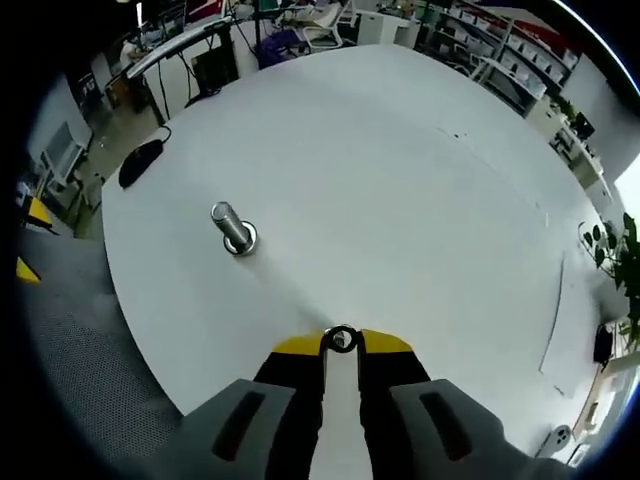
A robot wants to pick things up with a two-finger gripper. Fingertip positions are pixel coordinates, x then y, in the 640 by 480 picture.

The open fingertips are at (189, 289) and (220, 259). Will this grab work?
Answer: No

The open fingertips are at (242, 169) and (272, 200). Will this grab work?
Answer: No

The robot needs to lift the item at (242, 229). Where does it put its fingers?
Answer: [[217, 244], [251, 215]]

